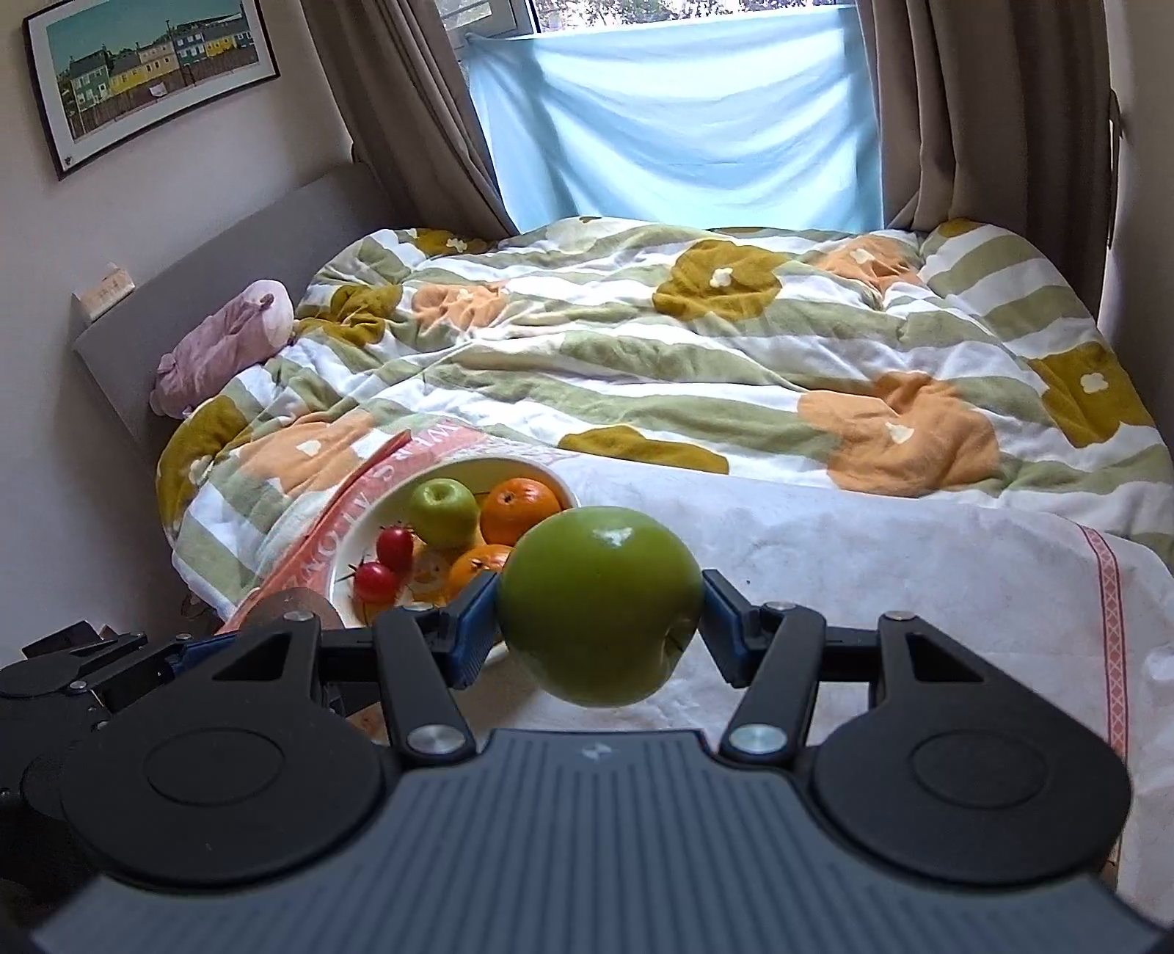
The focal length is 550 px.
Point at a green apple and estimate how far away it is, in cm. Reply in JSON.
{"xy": [599, 606], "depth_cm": 11.1}
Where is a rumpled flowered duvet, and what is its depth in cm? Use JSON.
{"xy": [698, 353], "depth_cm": 85.5}
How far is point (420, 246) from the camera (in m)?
1.43
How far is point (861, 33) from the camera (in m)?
0.84
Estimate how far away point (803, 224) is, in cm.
134.5
